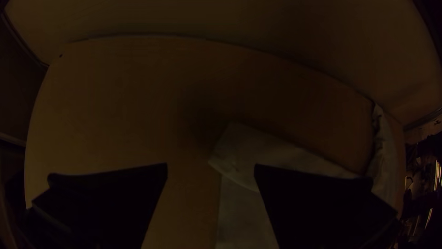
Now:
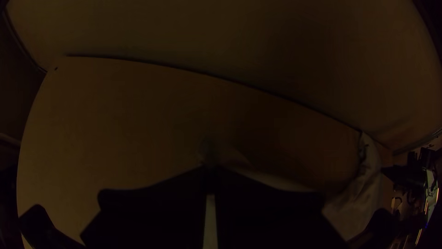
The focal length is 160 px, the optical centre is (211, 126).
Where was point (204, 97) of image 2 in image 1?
[221, 63]
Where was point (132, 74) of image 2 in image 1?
[144, 47]
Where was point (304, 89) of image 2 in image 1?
[317, 54]
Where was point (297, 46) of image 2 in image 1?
[307, 9]
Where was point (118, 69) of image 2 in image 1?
[128, 45]
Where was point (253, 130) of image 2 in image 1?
[274, 92]
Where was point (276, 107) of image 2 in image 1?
[293, 72]
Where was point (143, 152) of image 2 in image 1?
[163, 120]
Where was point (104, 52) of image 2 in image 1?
[111, 32]
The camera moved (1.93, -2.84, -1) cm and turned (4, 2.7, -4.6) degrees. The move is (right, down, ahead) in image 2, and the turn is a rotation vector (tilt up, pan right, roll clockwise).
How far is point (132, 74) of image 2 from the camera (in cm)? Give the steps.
Same point in image 1: (144, 47)
Lens distortion: too large to triangulate
Depth ≈ 19.6 cm
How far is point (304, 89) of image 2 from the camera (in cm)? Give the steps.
Same point in image 1: (317, 54)
Lens distortion: too large to triangulate
Depth ≈ 22.0 cm
